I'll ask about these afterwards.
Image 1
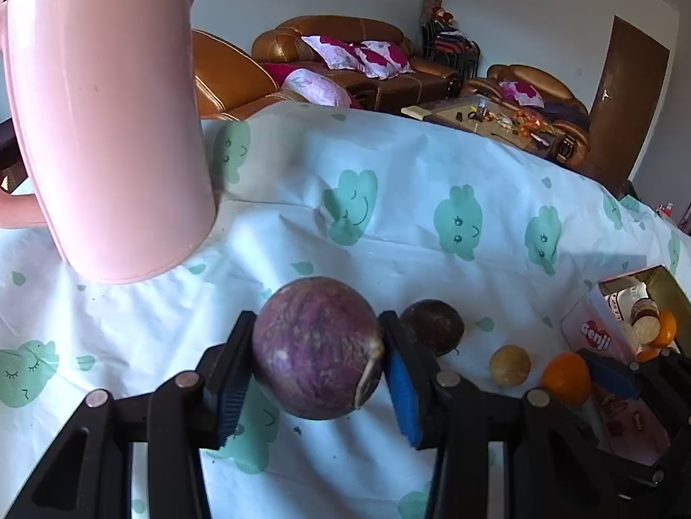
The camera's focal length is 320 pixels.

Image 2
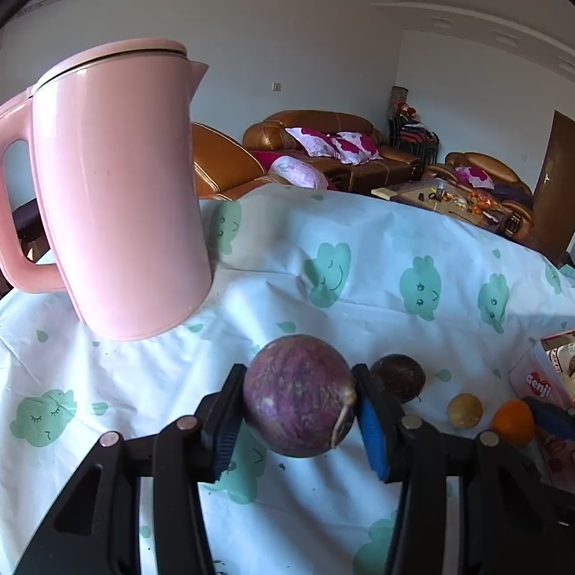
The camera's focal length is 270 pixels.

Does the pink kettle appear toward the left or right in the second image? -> Left
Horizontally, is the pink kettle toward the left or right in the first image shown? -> Left
